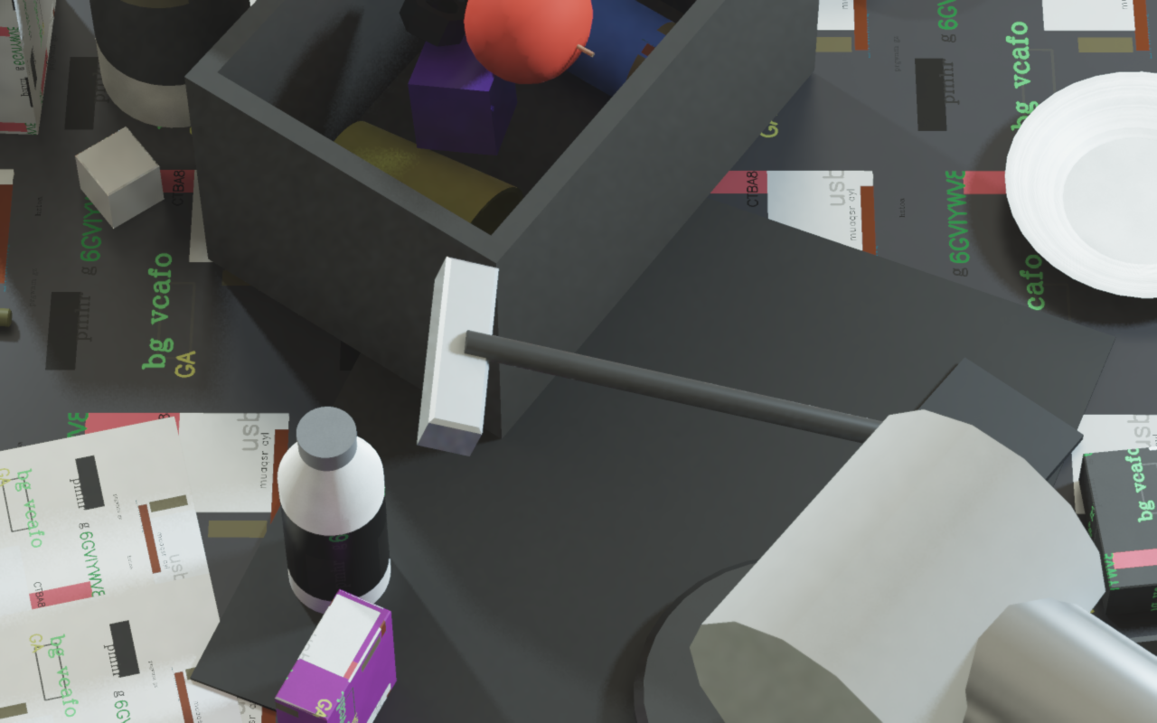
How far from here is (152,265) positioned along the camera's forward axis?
8.109 ft

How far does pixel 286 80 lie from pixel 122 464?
0.732ft

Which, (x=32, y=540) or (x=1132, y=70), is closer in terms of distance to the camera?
(x=32, y=540)

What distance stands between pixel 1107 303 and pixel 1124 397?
6.1 centimetres

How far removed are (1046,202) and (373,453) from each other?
0.434m

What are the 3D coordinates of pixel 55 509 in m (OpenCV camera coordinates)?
(-0.278, 0.079, 2.388)

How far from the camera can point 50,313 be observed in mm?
2455

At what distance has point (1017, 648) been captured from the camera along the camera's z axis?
167.1 cm

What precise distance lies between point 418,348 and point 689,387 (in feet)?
1.161

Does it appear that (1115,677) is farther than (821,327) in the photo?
No

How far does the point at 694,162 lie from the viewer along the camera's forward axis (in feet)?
8.019

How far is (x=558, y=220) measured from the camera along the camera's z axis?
7.577 feet

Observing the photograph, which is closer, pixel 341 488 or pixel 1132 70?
pixel 341 488

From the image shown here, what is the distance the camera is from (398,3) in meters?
2.481

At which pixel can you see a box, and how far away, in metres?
(342, 666), 2.249 metres

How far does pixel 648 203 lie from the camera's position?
2415 millimetres

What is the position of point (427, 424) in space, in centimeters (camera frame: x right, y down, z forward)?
(-6.8, 2.8, 202.5)

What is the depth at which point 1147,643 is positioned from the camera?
7.478ft
